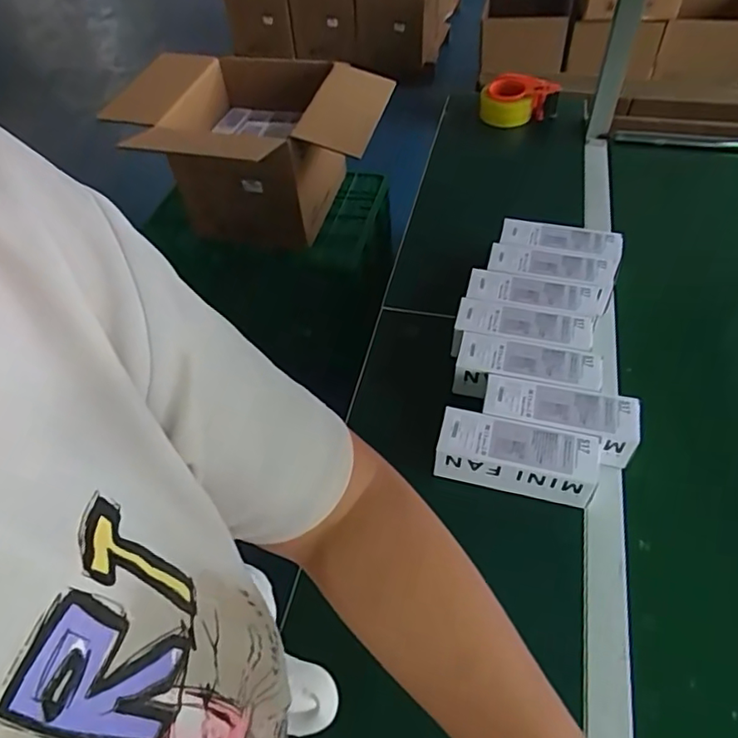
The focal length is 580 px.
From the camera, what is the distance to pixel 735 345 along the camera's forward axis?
1.439 metres

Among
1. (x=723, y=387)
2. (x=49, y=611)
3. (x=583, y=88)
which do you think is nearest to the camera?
(x=49, y=611)

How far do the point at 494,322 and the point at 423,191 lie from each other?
69.4 centimetres

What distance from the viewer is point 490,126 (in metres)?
1.219

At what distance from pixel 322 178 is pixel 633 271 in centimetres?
81.5

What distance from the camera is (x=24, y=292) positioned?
0.176 m

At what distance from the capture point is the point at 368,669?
0.499 m

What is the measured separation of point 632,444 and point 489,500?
173 mm

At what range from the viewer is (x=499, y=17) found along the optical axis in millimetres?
2211

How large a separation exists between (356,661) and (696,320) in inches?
52.37

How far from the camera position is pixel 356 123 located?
144.5 centimetres

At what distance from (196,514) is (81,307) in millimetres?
101

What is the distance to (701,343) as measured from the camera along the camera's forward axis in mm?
1486

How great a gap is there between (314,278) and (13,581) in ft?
4.918

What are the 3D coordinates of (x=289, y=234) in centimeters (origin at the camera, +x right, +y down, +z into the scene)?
(-21.5, -36.4, 155.8)

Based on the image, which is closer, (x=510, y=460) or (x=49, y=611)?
(x=49, y=611)

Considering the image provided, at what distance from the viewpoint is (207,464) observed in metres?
0.249

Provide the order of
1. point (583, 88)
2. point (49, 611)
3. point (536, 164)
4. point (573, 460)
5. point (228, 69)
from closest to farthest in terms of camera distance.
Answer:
1. point (49, 611)
2. point (573, 460)
3. point (536, 164)
4. point (583, 88)
5. point (228, 69)

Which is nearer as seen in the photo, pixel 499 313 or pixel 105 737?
pixel 105 737

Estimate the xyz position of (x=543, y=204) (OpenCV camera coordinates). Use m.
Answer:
(0.403, -0.380, 1.324)

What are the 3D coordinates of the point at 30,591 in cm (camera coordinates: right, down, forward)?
(-9.0, 5.9, 15.2)

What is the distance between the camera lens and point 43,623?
0.517 ft

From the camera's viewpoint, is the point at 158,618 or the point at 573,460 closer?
the point at 158,618
